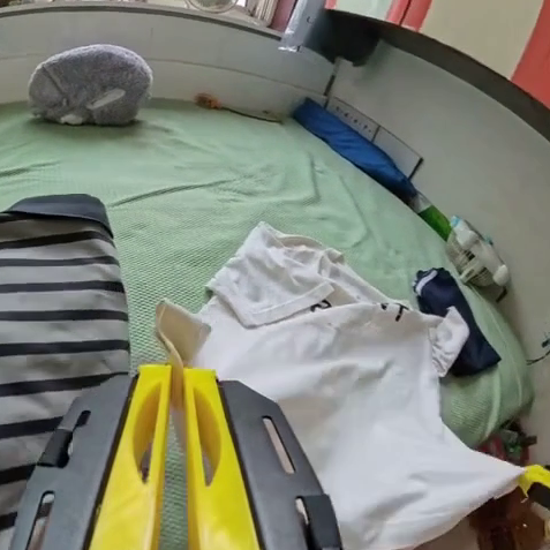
Camera-to-surface at (82,247) range, in mm? Leave out the unit.
=> 294
How far does the camera sit from the surface at (260,240), in mm? Leave out the unit.
=> 633
Depth to the surface at (7,173), please. (in mm) Leave out the unit.
=> 554
How far into the scene is the surface at (95,115), counting from the camera, in mm? Leave out the unit.
=> 858
Could you check which is nearer to the camera, the surface at (279,106) or the surface at (293,164)?
=> surface at (293,164)
what is distance between the surface at (260,240) and the surface at (279,106)
(in mm) Leave out the unit.
=> 1188
Compute the depth of the surface at (245,145) in camera coordinates. (in mm) Leave out the unit.
=> 1060
